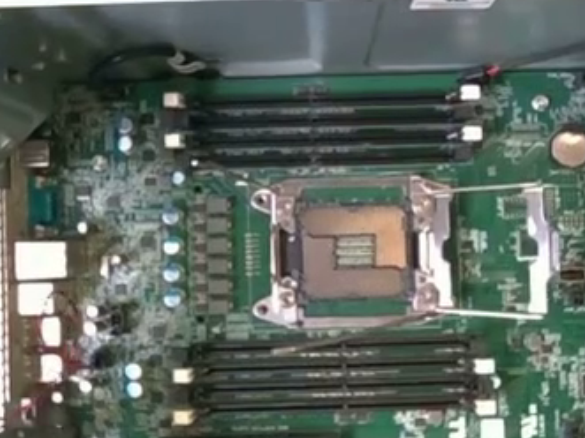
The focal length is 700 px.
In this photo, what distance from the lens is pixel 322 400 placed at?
0.356 meters

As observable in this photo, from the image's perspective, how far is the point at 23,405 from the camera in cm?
33.9

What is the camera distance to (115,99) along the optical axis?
36.6cm

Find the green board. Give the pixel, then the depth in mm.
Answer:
(509, 385), 352 mm

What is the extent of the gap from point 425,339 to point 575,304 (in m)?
0.080

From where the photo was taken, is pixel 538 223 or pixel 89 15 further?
pixel 538 223

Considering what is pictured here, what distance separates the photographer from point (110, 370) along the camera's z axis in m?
0.363

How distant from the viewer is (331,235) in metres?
0.358

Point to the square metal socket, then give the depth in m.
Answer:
[352,246], 0.357 m

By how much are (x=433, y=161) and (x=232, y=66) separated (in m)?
0.114

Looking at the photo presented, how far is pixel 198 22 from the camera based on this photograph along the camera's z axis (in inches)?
10.86

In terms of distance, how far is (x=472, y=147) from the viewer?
34.9 cm

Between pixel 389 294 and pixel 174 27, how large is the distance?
0.168 m

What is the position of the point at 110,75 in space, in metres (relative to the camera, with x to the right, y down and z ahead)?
(-0.089, -0.071, 0.346)

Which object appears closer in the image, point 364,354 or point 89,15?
point 89,15

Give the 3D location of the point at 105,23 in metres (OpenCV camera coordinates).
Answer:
(-0.073, -0.076, 0.273)

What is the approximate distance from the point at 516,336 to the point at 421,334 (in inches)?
1.94

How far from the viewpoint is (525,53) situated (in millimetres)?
319
